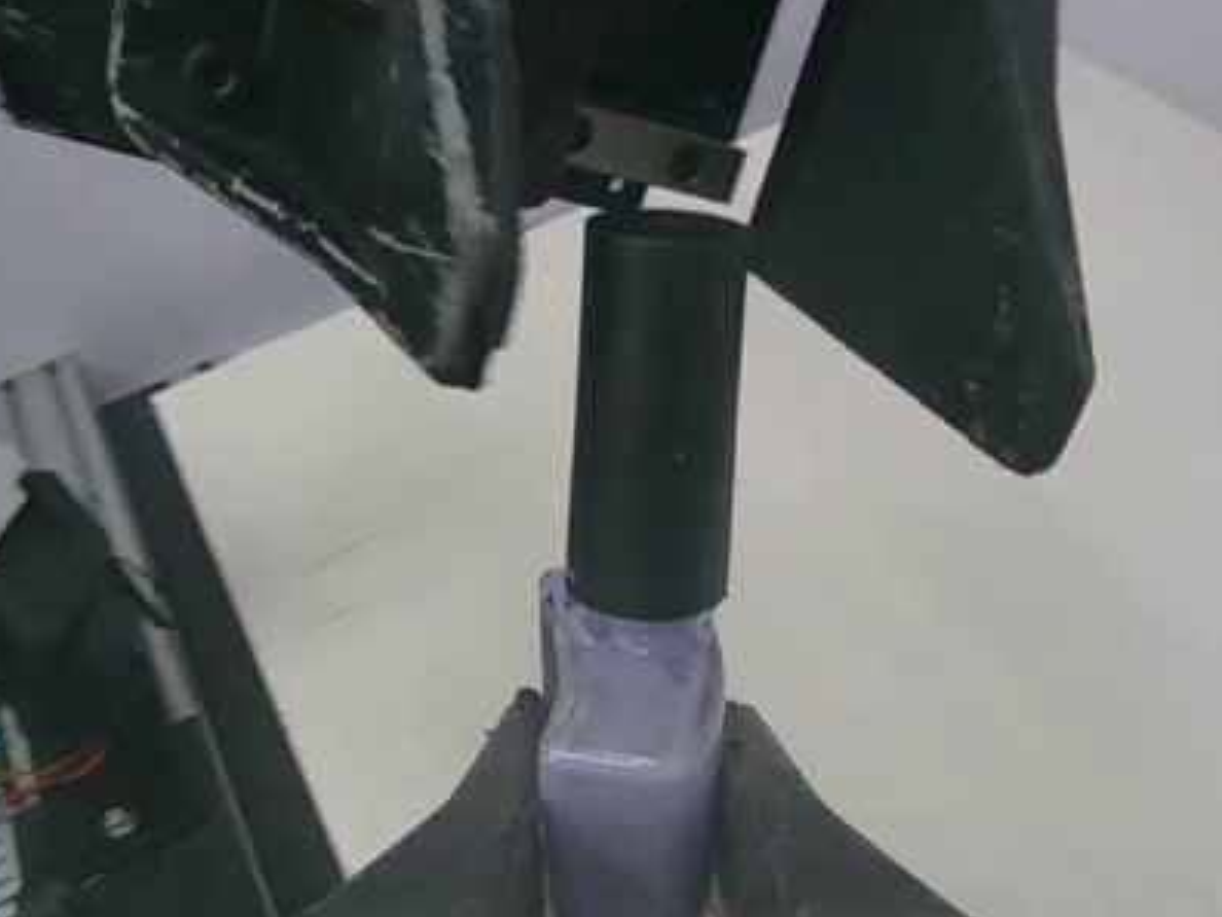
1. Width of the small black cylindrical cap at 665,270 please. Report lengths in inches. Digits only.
0.6
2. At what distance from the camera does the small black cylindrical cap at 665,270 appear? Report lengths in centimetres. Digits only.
10.0
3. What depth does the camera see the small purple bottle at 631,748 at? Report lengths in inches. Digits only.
4.4
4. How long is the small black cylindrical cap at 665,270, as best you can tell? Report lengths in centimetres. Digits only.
3.7
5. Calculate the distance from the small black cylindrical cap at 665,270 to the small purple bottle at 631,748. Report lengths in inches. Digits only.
1.7
